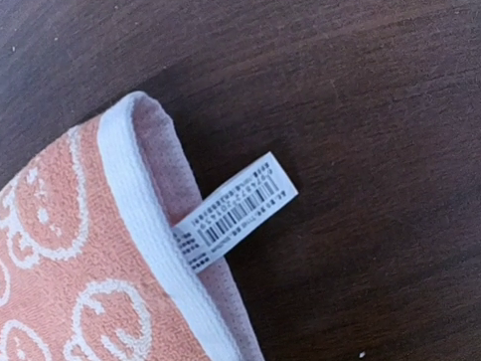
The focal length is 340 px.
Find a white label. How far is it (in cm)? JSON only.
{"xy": [252, 196], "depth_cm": 9.7}
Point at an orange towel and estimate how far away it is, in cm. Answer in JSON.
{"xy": [79, 335], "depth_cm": 11.2}
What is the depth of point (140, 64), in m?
0.113
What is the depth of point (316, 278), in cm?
10.1
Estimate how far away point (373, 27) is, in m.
0.091
